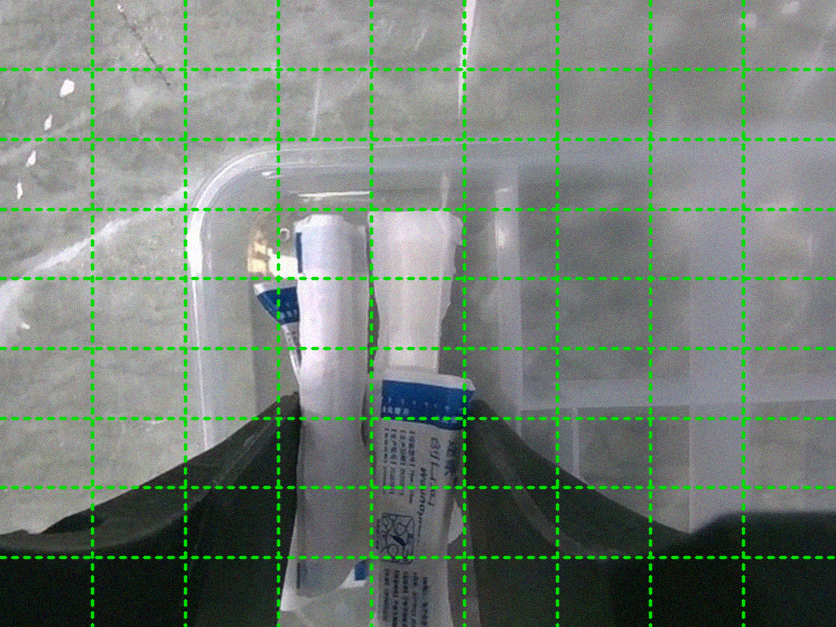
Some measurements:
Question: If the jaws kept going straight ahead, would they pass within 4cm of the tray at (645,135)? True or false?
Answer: false

